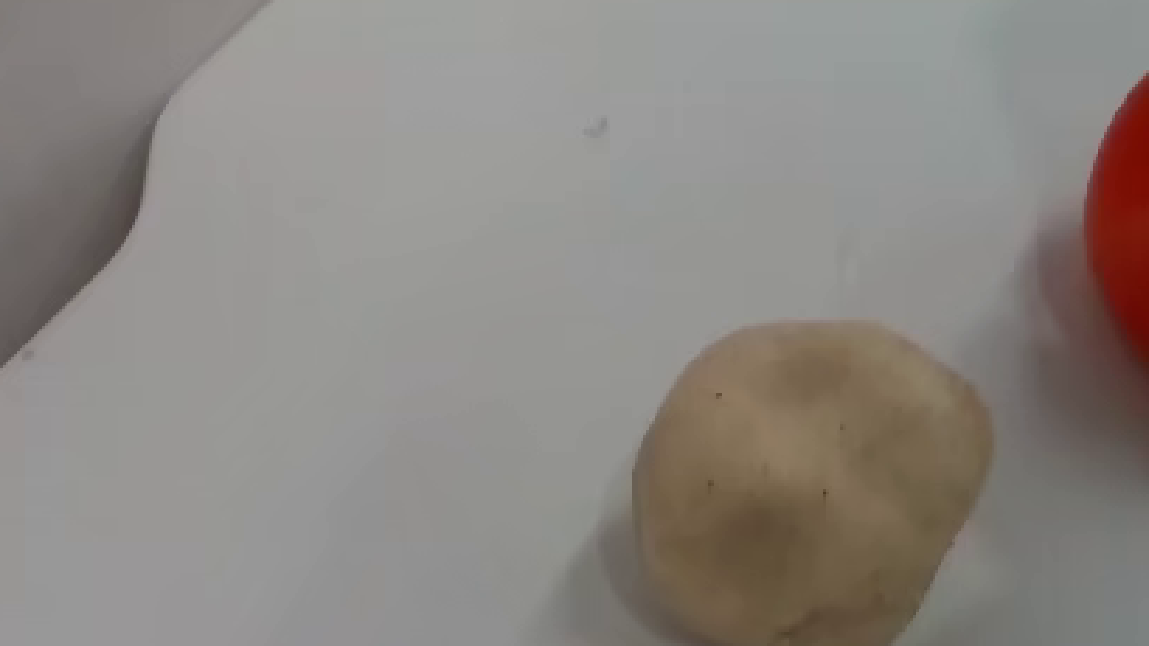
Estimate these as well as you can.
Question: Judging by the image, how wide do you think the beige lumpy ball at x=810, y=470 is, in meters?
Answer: 0.05 m.

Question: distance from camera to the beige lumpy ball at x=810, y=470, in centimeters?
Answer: 28 cm.

